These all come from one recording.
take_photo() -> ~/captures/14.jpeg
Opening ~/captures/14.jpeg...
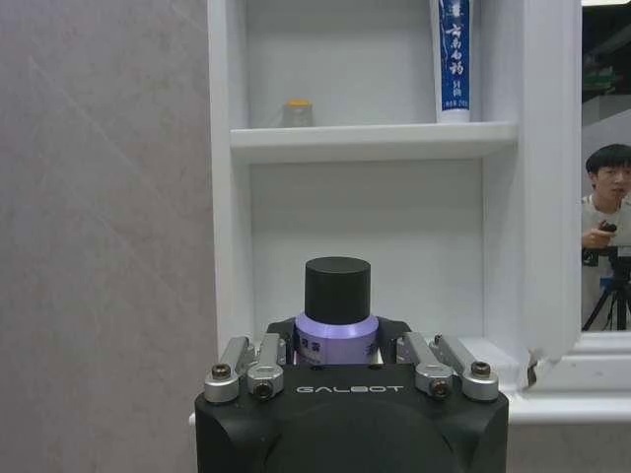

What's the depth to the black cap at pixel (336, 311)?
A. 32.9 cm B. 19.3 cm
B. 19.3 cm
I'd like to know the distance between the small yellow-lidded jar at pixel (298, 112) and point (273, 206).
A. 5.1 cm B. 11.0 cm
B. 11.0 cm
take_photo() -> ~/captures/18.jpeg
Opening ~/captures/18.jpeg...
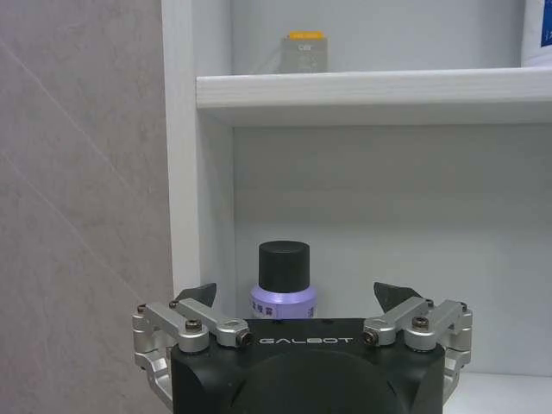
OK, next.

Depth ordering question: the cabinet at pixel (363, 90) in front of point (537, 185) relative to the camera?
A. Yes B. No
A. Yes
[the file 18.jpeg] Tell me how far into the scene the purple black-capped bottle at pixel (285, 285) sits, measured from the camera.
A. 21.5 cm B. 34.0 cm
A. 21.5 cm
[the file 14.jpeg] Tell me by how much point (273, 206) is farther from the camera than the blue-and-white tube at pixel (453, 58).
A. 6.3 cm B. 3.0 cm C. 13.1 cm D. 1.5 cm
A. 6.3 cm
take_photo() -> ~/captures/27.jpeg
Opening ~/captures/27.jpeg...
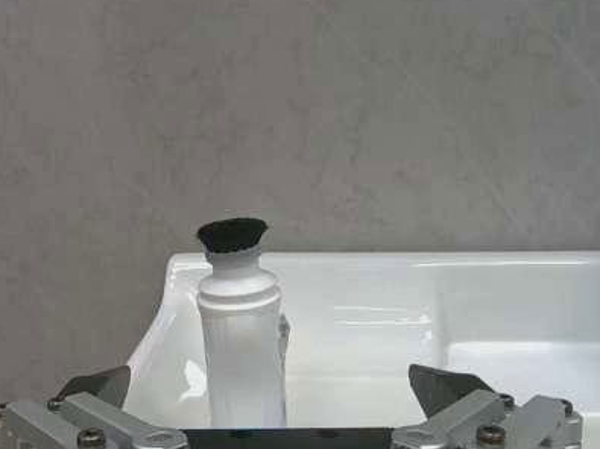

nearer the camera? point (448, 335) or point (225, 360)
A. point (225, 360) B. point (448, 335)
A. point (225, 360)
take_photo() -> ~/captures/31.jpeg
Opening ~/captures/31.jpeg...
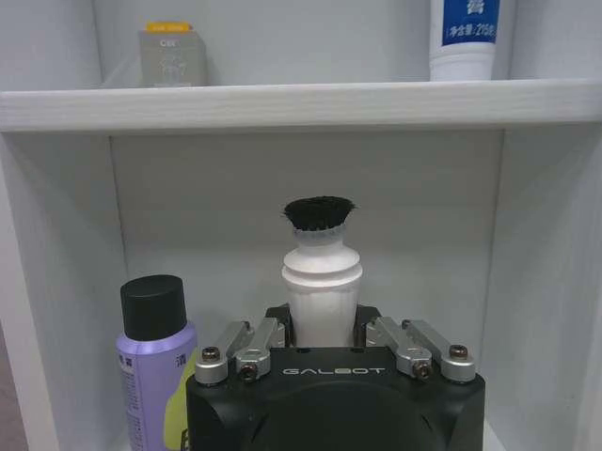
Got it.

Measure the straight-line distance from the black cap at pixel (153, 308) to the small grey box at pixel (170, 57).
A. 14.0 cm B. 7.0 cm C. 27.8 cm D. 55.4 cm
A. 14.0 cm
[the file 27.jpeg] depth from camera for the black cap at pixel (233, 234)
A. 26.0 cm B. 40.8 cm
A. 26.0 cm
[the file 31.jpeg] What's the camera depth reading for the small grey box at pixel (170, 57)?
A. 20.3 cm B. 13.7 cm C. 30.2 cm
A. 20.3 cm
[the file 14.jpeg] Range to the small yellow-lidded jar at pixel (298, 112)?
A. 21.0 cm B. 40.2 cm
B. 40.2 cm
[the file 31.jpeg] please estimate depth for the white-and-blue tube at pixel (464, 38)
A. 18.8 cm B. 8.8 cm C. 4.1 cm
A. 18.8 cm
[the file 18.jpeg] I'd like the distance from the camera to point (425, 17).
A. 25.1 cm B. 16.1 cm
A. 25.1 cm
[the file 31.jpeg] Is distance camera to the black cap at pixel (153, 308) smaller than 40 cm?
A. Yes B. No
A. Yes
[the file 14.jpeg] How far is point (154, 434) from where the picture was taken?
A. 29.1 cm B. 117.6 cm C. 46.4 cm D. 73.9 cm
C. 46.4 cm
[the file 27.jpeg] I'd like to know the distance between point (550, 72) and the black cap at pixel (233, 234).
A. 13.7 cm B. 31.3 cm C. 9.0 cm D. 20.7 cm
B. 31.3 cm
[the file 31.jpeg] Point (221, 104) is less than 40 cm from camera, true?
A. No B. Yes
B. Yes
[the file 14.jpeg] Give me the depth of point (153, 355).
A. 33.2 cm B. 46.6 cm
B. 46.6 cm
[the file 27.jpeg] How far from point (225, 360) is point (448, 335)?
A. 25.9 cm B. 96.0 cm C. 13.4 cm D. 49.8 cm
A. 25.9 cm
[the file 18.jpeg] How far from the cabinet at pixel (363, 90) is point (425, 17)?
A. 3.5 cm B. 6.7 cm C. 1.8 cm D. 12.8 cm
D. 12.8 cm
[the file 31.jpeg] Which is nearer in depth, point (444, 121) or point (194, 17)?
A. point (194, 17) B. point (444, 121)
B. point (444, 121)
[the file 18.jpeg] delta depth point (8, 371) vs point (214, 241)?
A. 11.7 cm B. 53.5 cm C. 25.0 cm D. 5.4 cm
A. 11.7 cm
